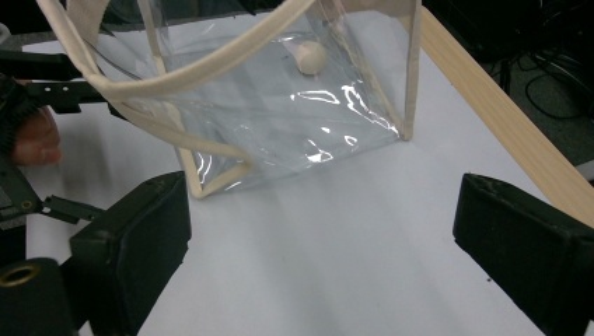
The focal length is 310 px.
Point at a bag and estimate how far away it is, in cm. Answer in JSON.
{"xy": [269, 83], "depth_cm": 37.6}
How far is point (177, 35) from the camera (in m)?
0.39
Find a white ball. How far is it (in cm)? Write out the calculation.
Position in the image: (310, 52)
Endpoints: (294, 58), (325, 58)
Apparent size = 325 - 294 = 31 px
Real size ~ 4.1 cm
Depth = focal length * real size / apparent size = 310 * 4.1 / 31 = 41.0 cm
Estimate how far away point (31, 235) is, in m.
0.26
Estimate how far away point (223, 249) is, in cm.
27.0
